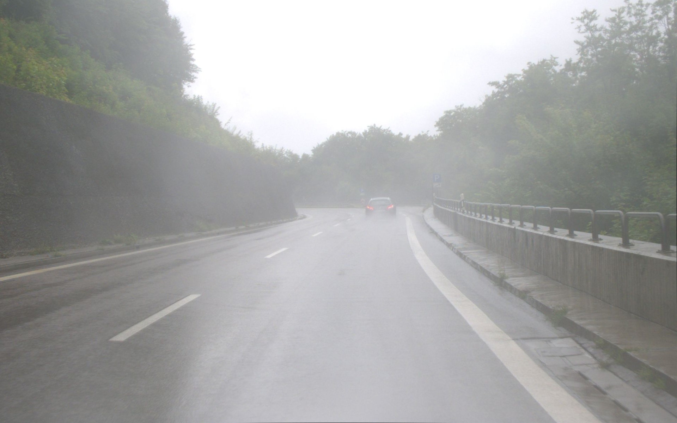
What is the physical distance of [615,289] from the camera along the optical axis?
584 inches

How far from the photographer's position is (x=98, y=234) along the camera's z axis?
35237mm

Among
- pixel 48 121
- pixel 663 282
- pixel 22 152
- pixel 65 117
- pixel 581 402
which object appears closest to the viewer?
pixel 581 402

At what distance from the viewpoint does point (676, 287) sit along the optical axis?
38.3ft

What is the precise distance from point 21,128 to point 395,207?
3905 centimetres

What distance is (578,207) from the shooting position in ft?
161

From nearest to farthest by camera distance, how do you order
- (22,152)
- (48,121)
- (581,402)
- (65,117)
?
(581,402), (22,152), (48,121), (65,117)

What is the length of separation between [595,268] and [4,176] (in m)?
16.8

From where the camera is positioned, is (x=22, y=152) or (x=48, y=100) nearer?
(x=22, y=152)

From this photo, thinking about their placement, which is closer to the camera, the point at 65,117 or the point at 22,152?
the point at 22,152

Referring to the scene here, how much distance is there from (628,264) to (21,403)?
7685 millimetres

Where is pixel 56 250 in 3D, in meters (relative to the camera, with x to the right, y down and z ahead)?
(-7.01, 1.08, 30.25)

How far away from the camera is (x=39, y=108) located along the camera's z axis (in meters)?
33.8

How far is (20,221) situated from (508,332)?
17944 mm

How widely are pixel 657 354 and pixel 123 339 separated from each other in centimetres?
556

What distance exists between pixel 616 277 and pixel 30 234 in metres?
18.0

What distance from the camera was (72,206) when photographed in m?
33.6

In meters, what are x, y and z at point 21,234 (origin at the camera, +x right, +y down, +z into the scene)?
(-7.36, 0.63, 28.23)

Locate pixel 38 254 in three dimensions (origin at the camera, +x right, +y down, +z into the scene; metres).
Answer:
(-7.13, 1.13, 28.90)

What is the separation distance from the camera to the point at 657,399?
8.95 metres

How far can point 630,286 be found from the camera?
1387 centimetres

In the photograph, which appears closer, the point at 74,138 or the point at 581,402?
the point at 581,402

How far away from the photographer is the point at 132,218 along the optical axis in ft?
133
